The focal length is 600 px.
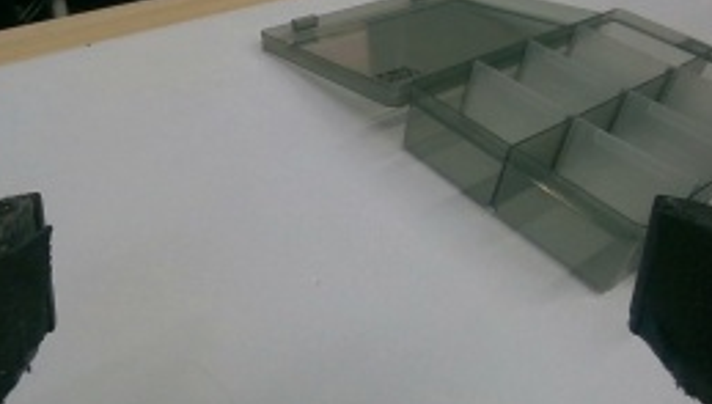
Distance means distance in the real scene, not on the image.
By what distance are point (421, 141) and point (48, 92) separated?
222 millimetres

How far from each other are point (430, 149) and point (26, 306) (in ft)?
0.861

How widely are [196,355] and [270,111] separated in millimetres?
169

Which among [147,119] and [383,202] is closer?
[383,202]

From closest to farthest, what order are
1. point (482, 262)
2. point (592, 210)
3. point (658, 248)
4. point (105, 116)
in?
1. point (658, 248)
2. point (592, 210)
3. point (482, 262)
4. point (105, 116)

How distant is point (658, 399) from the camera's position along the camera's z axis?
239mm

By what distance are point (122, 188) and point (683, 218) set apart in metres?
0.257

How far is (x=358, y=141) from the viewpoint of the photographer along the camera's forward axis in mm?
337

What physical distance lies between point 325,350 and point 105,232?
0.378 ft

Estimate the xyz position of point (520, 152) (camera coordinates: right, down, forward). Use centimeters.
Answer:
(7.2, -2.2, 27.2)

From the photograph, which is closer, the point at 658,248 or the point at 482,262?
the point at 658,248

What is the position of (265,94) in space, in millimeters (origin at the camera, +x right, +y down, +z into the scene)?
(-56, -66, 361)

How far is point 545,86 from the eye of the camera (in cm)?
36.1

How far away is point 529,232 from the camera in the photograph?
0.289 m

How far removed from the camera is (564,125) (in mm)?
299

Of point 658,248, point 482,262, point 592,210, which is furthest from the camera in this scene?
point 482,262

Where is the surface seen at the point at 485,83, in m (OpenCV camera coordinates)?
(0.070, -0.065, 0.333)

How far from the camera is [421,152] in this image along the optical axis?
0.325 meters

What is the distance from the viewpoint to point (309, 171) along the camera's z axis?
1.026 ft

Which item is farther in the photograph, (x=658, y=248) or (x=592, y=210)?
(x=592, y=210)

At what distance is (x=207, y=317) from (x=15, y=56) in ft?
0.935

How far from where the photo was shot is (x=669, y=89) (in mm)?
358

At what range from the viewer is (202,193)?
0.290 metres
